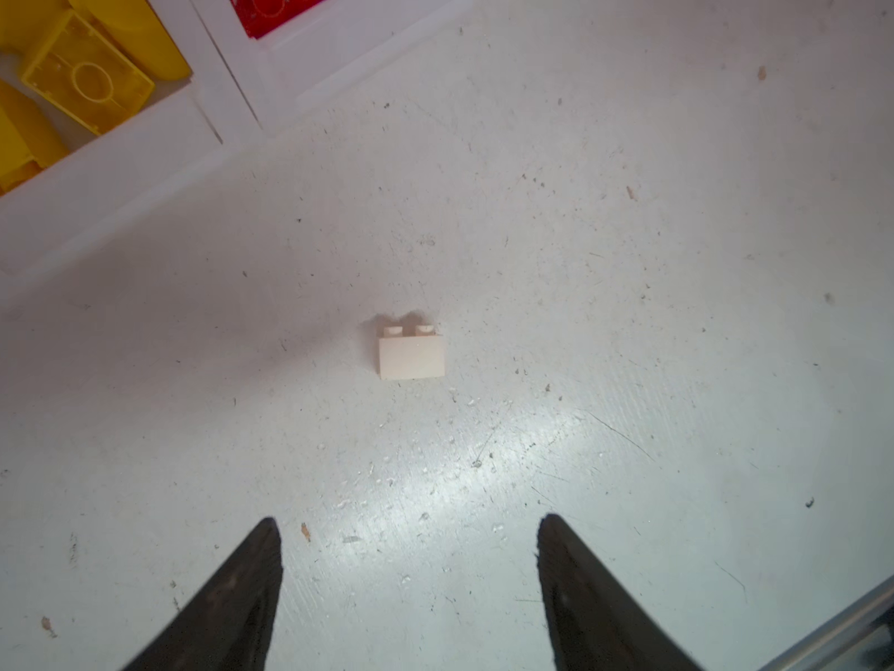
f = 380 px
Estimate the actual length of the studs-up white brick at (410,355). [cm] Tell me briefly. Measured along its longest side, the studs-up white brick at (410,355) is about 3.2 centimeters.
What's the distance from my viewpoint to the studs-up white brick at (410,355), in cm? Tell me briefly. The distance between the lens and the studs-up white brick at (410,355) is 18.2 centimeters.
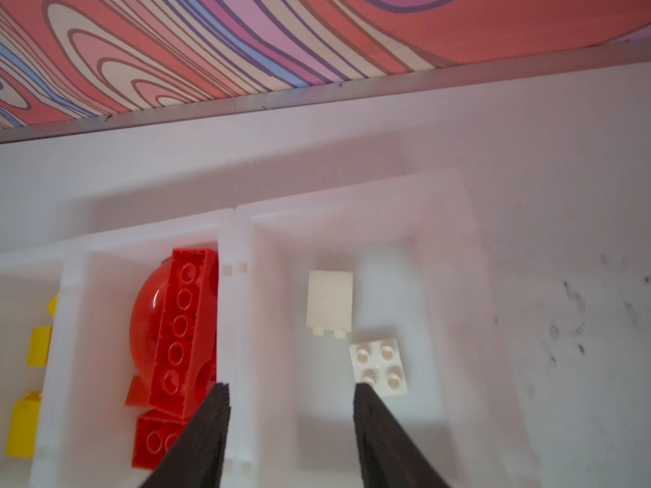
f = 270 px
What's the distance from my viewpoint to the white lego at (377,364), in cm? Tell me briefly. The distance between the lens and the white lego at (377,364) is 18.3 centimeters.
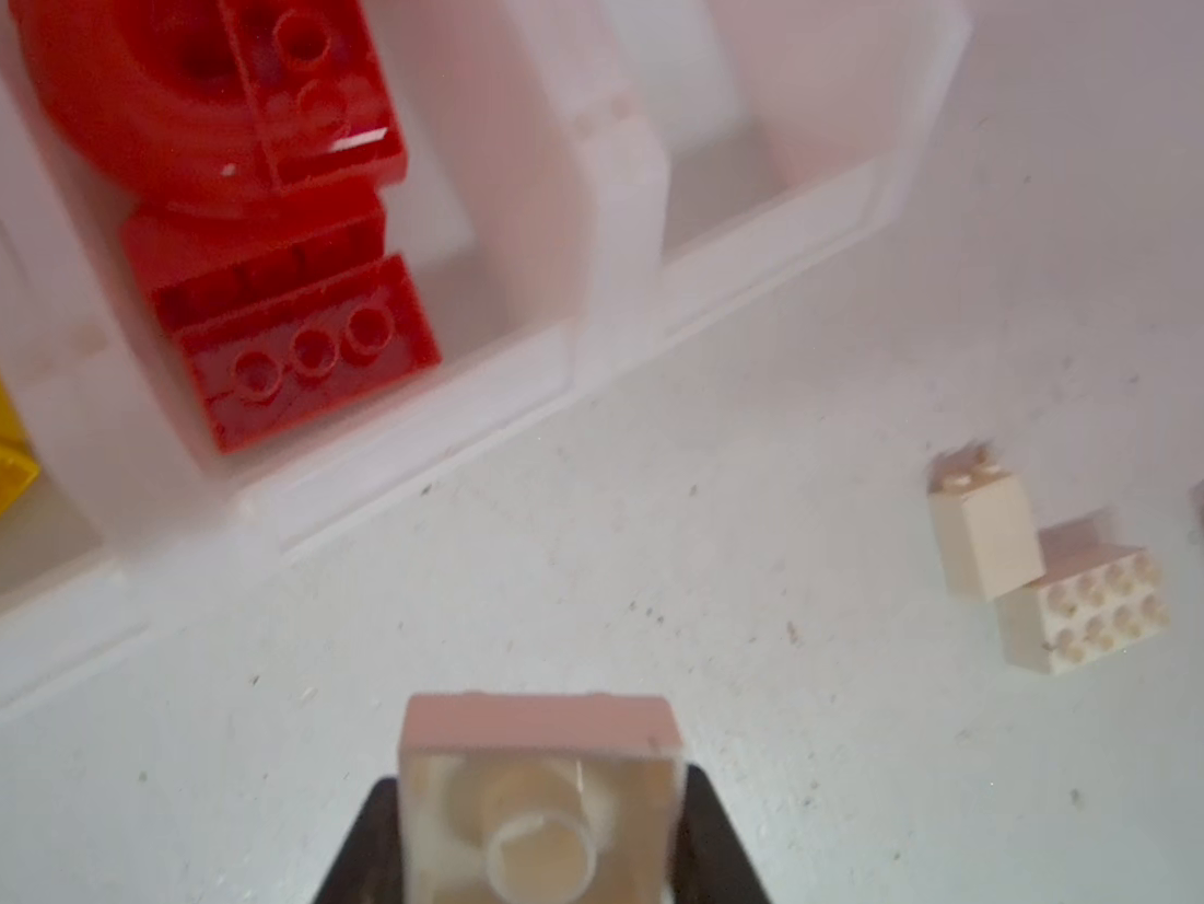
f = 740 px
What's the distance from my viewpoint to the studs-up white brick at (1086,609), in cm? Tell me briefly. The distance between the lens and the studs-up white brick at (1086,609) is 28.4 centimeters.
